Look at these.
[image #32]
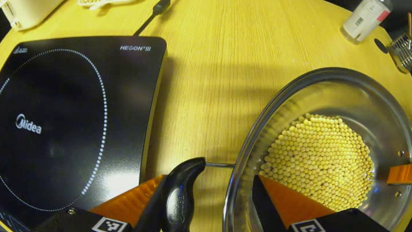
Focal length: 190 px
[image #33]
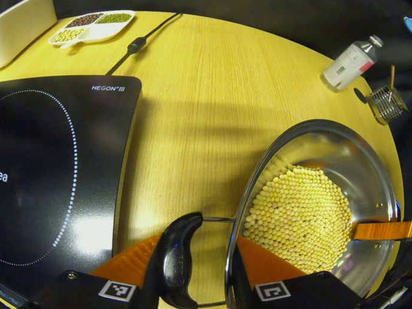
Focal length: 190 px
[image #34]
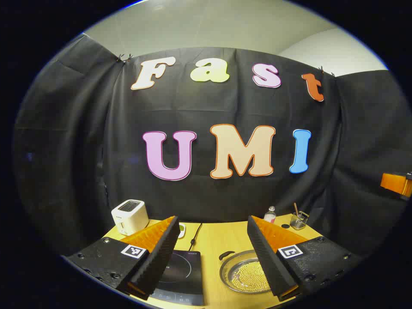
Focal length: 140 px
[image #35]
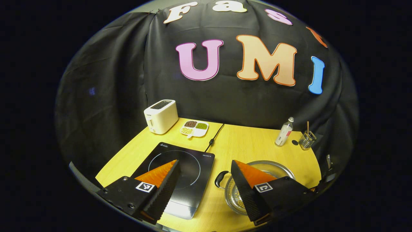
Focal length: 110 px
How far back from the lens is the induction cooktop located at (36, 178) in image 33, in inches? 4.2 inches
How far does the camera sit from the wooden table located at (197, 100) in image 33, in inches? 8.8 inches
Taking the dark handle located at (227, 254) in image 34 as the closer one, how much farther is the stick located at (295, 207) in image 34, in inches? 6.7 inches
